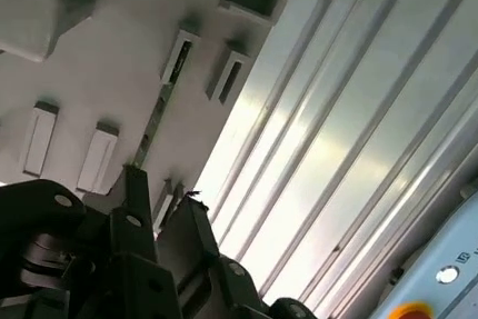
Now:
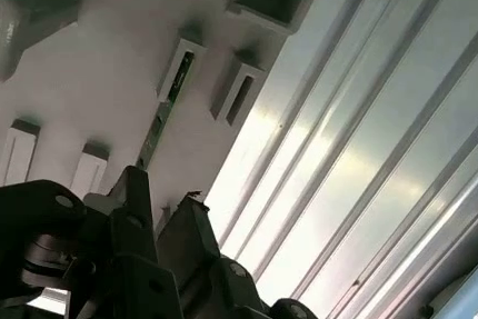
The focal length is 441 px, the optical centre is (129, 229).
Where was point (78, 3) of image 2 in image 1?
[94, 0]
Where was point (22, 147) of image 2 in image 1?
[44, 125]
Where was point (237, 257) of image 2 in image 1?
[230, 225]
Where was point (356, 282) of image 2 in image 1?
[336, 249]
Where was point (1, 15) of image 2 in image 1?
[46, 6]
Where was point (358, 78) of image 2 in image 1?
[332, 64]
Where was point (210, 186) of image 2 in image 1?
[204, 164]
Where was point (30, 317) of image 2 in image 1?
[34, 308]
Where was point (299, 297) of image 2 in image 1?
[286, 262]
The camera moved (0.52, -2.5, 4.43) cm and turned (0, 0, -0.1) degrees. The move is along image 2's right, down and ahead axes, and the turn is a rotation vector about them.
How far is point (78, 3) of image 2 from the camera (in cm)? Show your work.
Same point in image 1: (94, 0)
Lens distortion: small
Corrected for the turn = (94, 0) rotated by (0, 0, 0.1) degrees = (94, 0)
Shift in x = 94 − 78 = 16 px
Pixels from centre = 94 − 129 = -35 px
Depth = (focal length × move right − pixels from centre × move ahead) / shift = (441 × 0.52 − (-35) × 4.43) / 16 = (229.32 − (-155.05)) / 16 = 384.37 / 16 = 24.0 cm
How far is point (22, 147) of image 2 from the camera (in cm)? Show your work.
Same point in image 1: (44, 125)
Lens distortion: small
Corrected for the turn = (44, 125) rotated by (0, 0, 0.1) degrees = (44, 125)
Shift in x = 44 − 22 = 22 px
Pixels from centre = 44 − 129 = -85 px
Depth = (focal length × move right − pixels from centre × move ahead) / shift = (441 × 0.52 − (-85) × 4.43) / 22 = (229.32 − (-376.55)) / 22 = 605.87 / 22 = 27.5 cm
